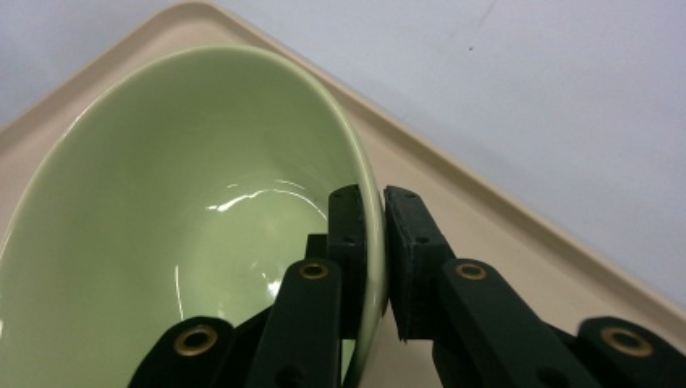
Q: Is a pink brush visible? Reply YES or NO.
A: NO.
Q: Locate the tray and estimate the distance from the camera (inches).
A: (518, 243), 6 inches
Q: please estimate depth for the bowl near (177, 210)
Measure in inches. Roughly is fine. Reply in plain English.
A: Looks like 7 inches.
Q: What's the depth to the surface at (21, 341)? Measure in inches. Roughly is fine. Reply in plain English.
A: 4 inches from the camera.
